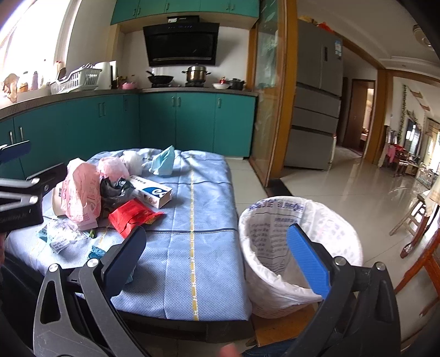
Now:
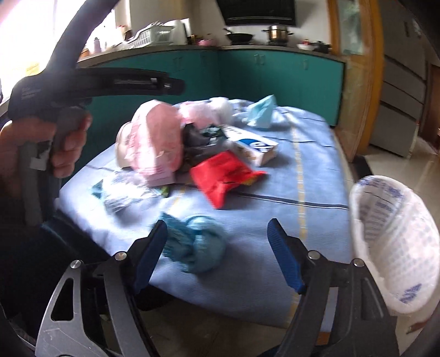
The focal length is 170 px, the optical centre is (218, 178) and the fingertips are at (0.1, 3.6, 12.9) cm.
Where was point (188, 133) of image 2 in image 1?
[105, 186]
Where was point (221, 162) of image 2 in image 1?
[128, 209]
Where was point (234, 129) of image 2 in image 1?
[140, 179]
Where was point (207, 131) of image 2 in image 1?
[119, 184]
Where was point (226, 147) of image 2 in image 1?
[134, 195]
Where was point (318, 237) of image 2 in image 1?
[206, 254]
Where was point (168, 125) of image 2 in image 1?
[90, 181]
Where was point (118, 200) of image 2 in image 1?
[59, 242]
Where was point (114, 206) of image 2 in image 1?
[57, 247]
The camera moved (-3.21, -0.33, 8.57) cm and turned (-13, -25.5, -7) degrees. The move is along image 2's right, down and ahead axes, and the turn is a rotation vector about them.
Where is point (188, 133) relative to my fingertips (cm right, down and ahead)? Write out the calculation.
In image 1: (105, 186)
Lens distortion: too large to triangulate
Estimated depth ≈ 27.1 cm
Right of the camera ≈ -4.9 cm
Down from the camera ≈ -7.3 cm
From the fingertips = (right, down, depth) − fingertips = (-4.9, -7.3, 27.1) − (0.1, 3.6, 12.9) = (-5.0, -10.9, 14.2) cm
Is that point where the fingertips would close? no
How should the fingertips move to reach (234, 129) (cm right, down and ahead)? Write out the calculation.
In image 1: (140, 179)
Lens distortion: too large to triangulate
Estimated depth ≈ 32.2 cm
Right of the camera ≈ 3.2 cm
Down from the camera ≈ -9.6 cm
From the fingertips = (right, down, depth) − fingertips = (3.2, -9.6, 32.2) − (0.1, 3.6, 12.9) = (3.1, -13.2, 19.3) cm
Is that point where the fingertips would close? no
